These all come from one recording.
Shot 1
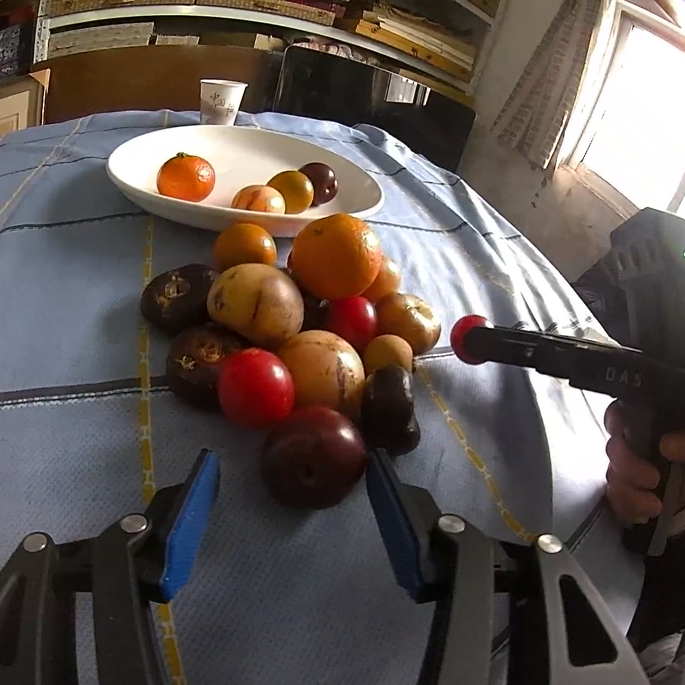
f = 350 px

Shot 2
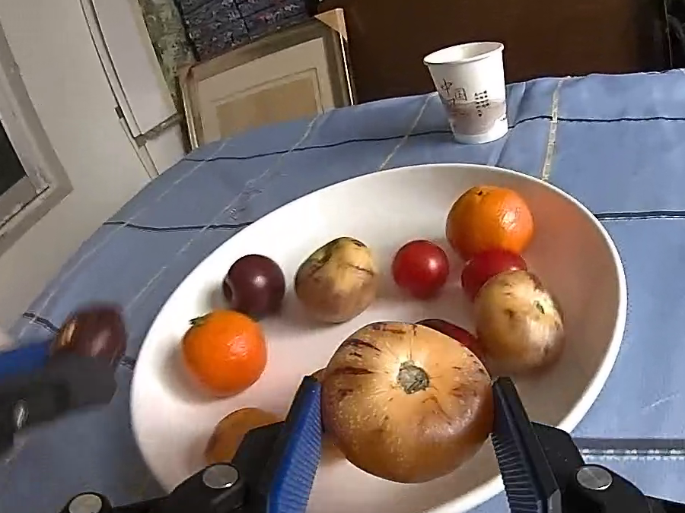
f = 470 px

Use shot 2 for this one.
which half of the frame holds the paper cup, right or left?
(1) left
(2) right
2
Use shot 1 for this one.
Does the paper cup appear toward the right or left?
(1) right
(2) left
2
